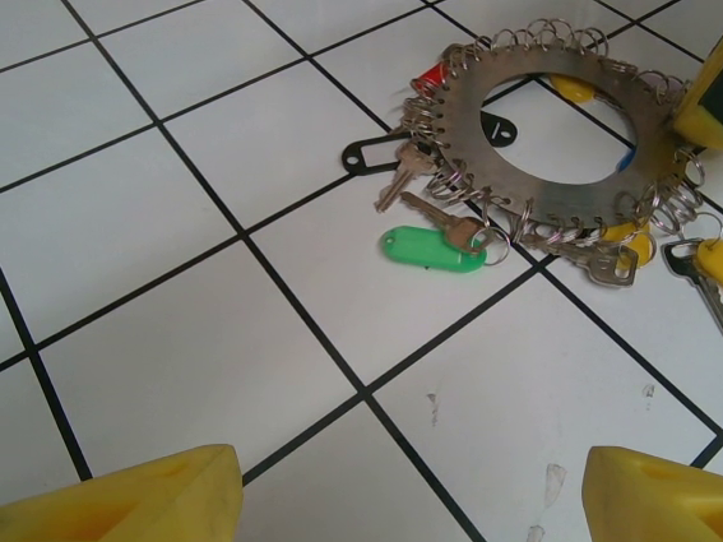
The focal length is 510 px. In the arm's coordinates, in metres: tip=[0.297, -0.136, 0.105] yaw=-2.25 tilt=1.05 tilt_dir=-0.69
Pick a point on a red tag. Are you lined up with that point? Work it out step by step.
Red tag: at (430, 75)
Where the gripper would land if it went straight down: (406, 539)
Offset right in the picture ≈ 0.013 m
Offset up in the picture ≈ 0.251 m
Picture right, in the arm's axes = (cos(yaw), sin(yaw)) = (cos(-2.25), sin(-2.25)) = (-0.628, -0.778)
Picture up, in the arm's axes = (-sin(yaw), cos(yaw)) = (0.778, -0.628)
Move = offset right × picture right + offset up × picture up = 0.013 × (-0.628, -0.778) + 0.251 × (0.778, -0.628) = (0.187, -0.168) m
Goal = tip + move = (0.297, -0.136) + (0.187, -0.168) = (0.484, -0.304) m
Length of the move = √(0.187² + (-0.168)²) = 0.251 m
Lined up (within 0.02 m)? 0.251 ≥ 0.02, so no
